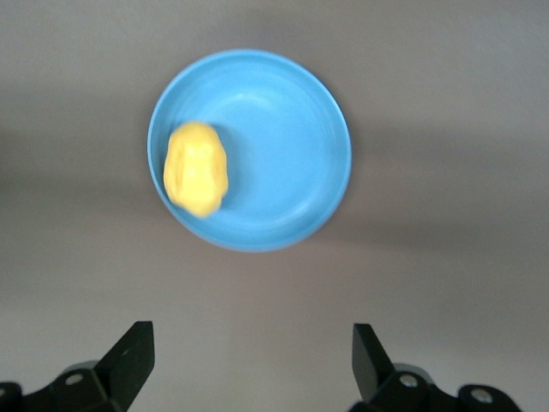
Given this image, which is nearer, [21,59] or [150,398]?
[21,59]

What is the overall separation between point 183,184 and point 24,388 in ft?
1.443

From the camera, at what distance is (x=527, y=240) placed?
1.222 feet

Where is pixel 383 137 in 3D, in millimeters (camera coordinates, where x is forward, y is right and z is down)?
(337, 109, -68)

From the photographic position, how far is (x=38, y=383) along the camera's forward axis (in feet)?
1.609

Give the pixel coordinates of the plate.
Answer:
(293, 137)

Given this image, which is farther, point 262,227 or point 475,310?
point 475,310

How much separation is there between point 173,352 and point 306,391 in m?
0.193

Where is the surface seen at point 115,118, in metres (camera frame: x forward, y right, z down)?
(0.342, -0.161, -0.088)

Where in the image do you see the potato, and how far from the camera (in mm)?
(196,167), 303 mm

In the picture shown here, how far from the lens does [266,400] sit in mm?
485

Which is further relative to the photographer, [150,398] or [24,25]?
[150,398]

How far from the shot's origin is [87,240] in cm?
39.7

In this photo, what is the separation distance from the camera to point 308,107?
32.1 cm

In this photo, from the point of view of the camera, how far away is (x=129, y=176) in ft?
1.197

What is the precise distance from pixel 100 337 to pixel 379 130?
1.434ft

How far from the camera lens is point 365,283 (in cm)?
40.2

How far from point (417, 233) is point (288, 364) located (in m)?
0.245

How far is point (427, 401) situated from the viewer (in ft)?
0.316
